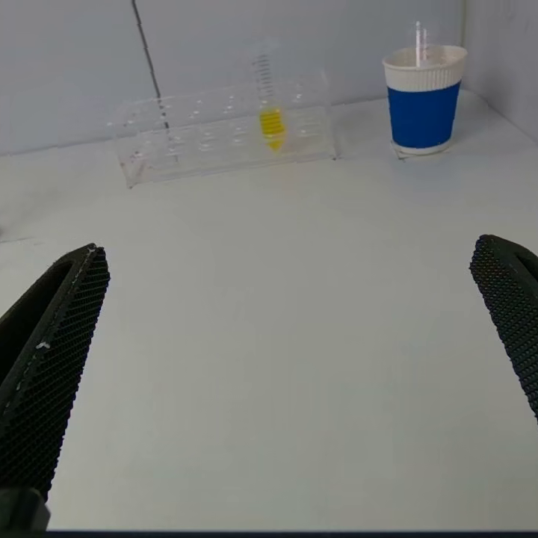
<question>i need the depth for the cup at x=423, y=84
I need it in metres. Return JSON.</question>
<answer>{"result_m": 0.450}</answer>
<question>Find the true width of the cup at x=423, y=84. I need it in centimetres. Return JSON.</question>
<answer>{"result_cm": 6.2}</answer>
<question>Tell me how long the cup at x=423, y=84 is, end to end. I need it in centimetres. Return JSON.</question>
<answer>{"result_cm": 10.2}</answer>
